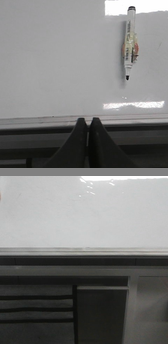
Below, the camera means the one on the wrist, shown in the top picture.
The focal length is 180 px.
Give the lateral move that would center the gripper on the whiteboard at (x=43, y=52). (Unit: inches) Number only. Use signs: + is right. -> -3.2
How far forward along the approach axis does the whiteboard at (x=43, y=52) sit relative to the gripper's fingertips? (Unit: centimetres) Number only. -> 24.9
